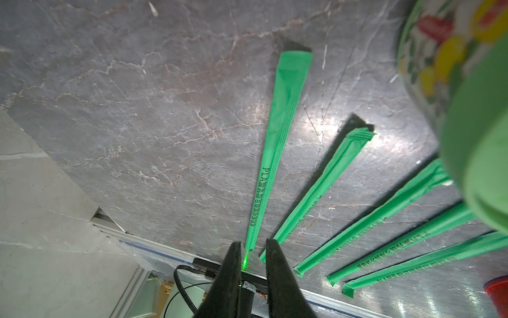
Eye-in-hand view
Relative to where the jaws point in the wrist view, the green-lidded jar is 8.7 centimeters up.
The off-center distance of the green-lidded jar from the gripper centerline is 4.2 centimeters to the right.
